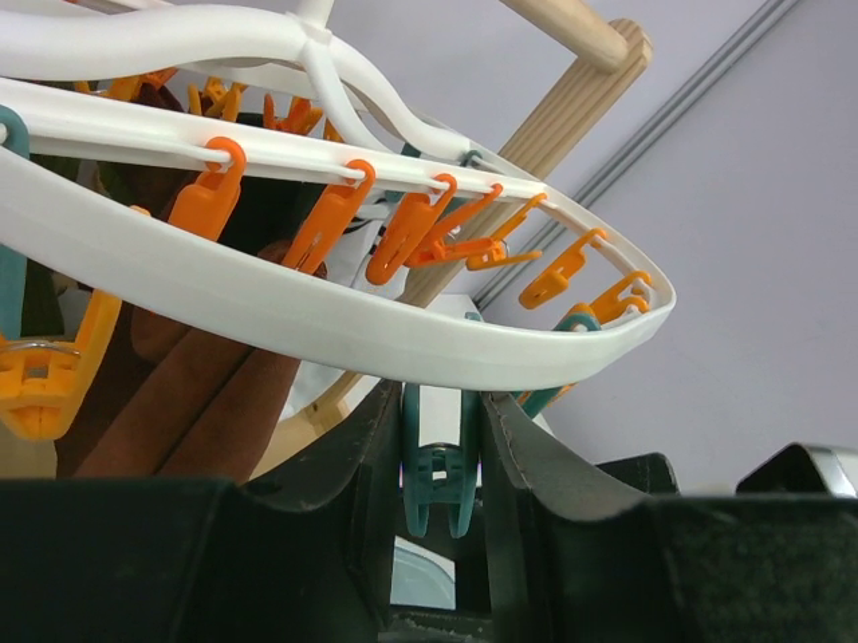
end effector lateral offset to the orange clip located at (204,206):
7.3 cm left
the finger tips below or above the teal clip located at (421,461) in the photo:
above
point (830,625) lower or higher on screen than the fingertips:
lower
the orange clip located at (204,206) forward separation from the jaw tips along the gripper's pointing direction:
4.9 cm
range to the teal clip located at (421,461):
13.0 cm
